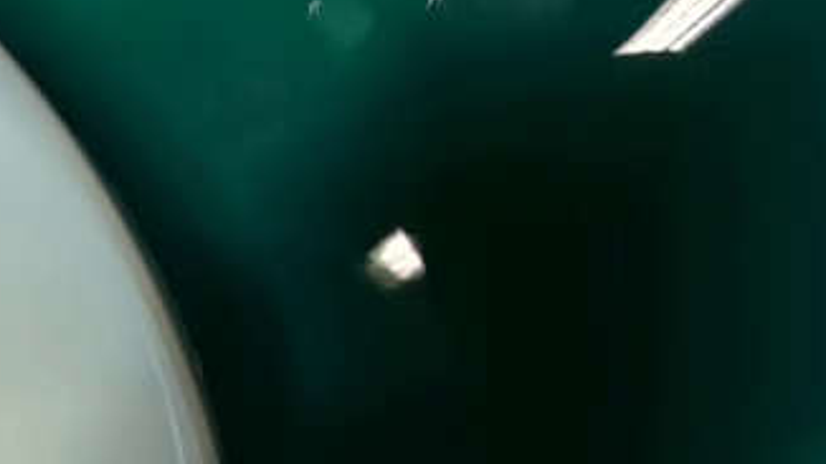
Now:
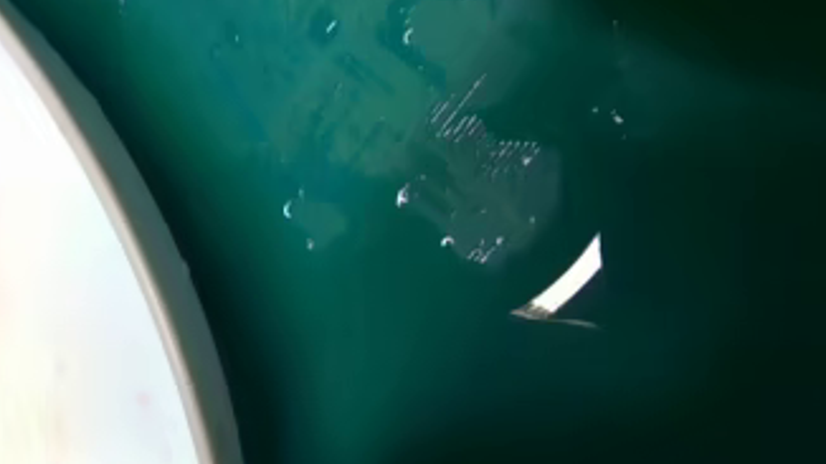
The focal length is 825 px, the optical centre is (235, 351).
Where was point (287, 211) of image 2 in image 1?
[310, 13]
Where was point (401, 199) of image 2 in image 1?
[429, 1]
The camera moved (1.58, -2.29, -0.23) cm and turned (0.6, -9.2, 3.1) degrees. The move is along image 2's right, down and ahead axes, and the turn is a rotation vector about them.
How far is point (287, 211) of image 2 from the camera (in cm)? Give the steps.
In image 1: (310, 13)
Lens distortion: small
Corrected for the turn = (310, 13) rotated by (-0.6, 9.2, -3.1) degrees = (427, 7)
Shift in y = 7 - 211 = -204 px
Pixels from centre = 7 - 351 = -344 px
Depth = (focal length * move down - pixels from centre * move ahead) / shift = (825 * (-2.29) - (-344) * (-0.23)) / (-204) = (-1889.25 - 79.12) / (-204) = -1968.37 / (-204) = 9.6 cm
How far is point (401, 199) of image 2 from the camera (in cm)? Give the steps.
In image 1: (429, 1)
Lens distortion: small
Corrected for the turn = (429, 1) rotated by (-0.6, 9.2, -3.1) degrees = (554, -20)
Shift in y = -20 - 199 = -219 px
Pixels from centre = -20 - 351 = -371 px
Depth = (focal length * move down - pixels from centre * move ahead) / shift = (825 * (-2.29) - (-371) * (-0.23)) / (-219) = (-1889.25 - 85.33) / (-219) = -1974.58 / (-219) = 9.0 cm
